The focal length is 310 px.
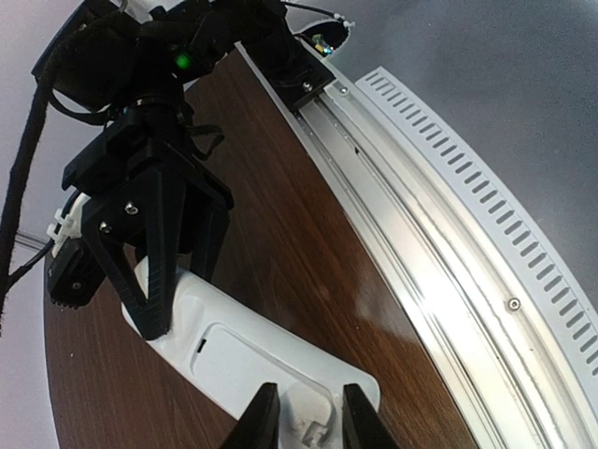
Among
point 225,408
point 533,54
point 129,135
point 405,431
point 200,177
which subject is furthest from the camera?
point 533,54

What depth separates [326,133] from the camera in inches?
12.75

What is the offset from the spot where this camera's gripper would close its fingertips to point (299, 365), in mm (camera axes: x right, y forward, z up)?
(-4, 16, 5)

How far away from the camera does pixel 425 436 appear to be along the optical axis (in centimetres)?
19.3

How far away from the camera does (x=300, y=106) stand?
0.353 m

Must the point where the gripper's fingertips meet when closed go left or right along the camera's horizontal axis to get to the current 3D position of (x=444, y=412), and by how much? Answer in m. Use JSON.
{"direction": "right", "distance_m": 0.101}

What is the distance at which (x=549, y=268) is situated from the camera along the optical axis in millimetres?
189

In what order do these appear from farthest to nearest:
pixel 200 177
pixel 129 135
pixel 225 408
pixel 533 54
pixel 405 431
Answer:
pixel 533 54 > pixel 405 431 > pixel 200 177 > pixel 129 135 > pixel 225 408

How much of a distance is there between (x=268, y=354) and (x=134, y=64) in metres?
0.196

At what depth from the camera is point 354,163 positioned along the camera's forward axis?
0.975 ft

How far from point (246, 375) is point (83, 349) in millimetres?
495

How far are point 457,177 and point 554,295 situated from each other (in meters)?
0.126

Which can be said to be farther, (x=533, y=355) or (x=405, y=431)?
(x=405, y=431)

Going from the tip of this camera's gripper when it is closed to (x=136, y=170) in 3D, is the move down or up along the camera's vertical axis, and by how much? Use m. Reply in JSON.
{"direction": "up", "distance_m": 0.084}

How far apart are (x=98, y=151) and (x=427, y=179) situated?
0.245 m

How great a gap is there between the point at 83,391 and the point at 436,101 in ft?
2.142

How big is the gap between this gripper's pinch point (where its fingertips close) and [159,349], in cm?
7.9

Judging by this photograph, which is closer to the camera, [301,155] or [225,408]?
[225,408]

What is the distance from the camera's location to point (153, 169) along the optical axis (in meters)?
0.135

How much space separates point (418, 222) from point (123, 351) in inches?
15.96

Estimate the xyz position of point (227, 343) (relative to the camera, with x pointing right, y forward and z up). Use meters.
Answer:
(-0.032, 0.118, -0.044)

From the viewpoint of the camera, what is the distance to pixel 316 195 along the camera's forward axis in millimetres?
305

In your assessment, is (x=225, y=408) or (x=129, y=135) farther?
(x=129, y=135)

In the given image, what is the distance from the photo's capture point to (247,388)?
109 mm

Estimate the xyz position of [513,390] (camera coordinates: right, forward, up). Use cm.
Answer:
(15.1, 17.6, -11.4)

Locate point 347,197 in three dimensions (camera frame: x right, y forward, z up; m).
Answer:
(0.037, 0.289, 0.034)

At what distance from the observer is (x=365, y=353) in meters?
0.237
